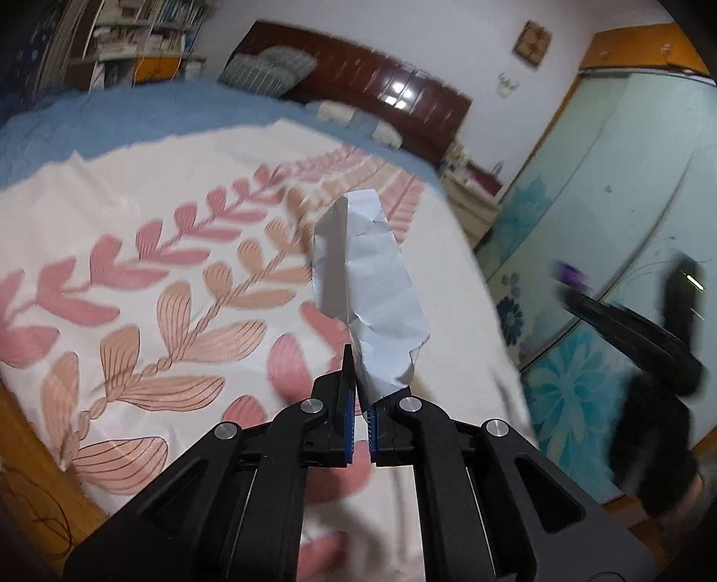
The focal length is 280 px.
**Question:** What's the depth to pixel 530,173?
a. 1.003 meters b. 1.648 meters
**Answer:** b. 1.648 meters

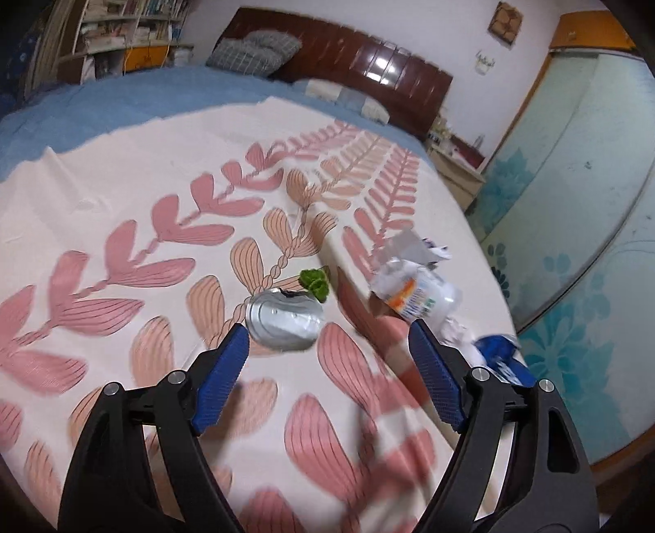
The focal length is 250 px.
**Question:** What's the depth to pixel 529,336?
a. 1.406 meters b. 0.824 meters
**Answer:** b. 0.824 meters

